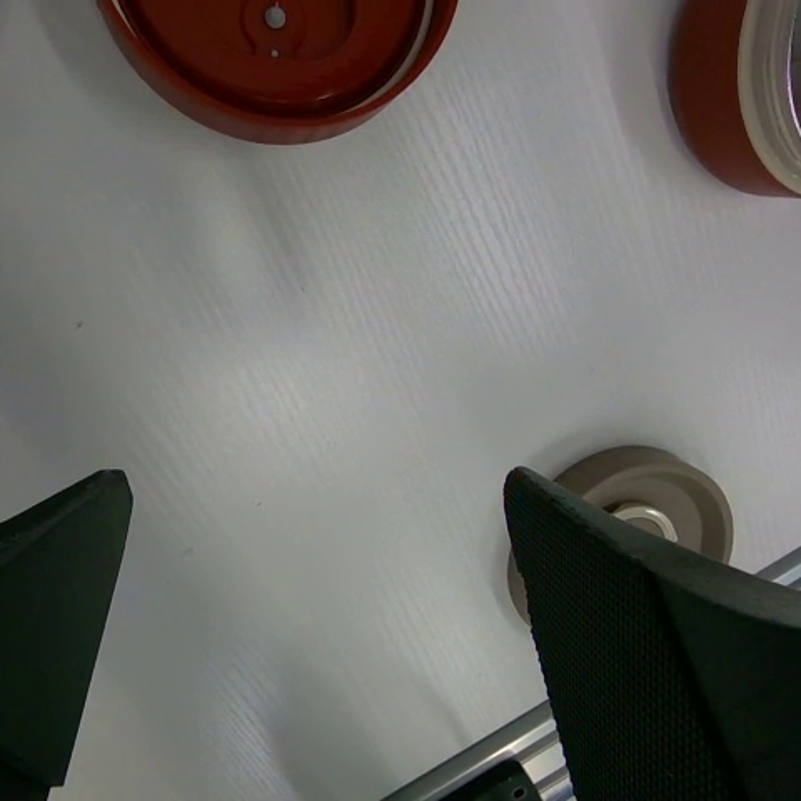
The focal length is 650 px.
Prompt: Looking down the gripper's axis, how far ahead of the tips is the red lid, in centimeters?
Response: About 13.2 cm.

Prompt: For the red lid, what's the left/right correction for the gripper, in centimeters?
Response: Left by 0.2 cm.

